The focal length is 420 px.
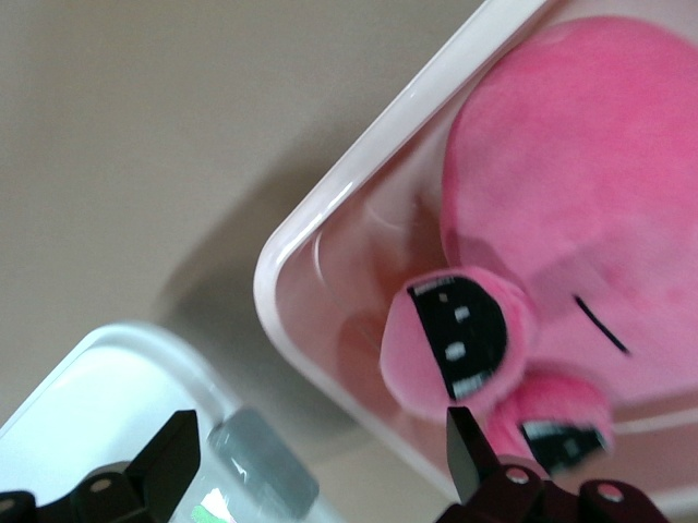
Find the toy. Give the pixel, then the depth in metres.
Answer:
[566, 185], 0.157 metres

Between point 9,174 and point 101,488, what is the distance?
0.453 meters

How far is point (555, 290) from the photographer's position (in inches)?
6.56

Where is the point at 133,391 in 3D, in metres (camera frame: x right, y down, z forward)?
(-0.159, 0.093, 0.305)

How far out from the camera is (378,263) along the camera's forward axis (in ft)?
1.051

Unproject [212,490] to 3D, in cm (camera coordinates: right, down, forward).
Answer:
(-10.1, 16.5, 30.3)

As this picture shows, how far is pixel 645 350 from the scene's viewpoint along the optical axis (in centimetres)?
16.6

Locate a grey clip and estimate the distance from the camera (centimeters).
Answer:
[261, 462], 27.7 centimeters

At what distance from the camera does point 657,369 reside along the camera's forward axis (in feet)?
0.560

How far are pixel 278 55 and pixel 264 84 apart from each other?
2.3 centimetres

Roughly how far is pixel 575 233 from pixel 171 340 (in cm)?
25.5

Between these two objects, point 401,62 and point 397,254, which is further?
point 397,254

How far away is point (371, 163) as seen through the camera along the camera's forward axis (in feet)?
0.526

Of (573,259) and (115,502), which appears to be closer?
(115,502)

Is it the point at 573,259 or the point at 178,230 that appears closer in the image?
the point at 573,259

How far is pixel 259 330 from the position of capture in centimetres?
42.7

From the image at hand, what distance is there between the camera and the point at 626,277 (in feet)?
0.509

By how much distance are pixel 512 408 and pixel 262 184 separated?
24.9 cm

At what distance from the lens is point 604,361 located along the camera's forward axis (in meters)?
0.172
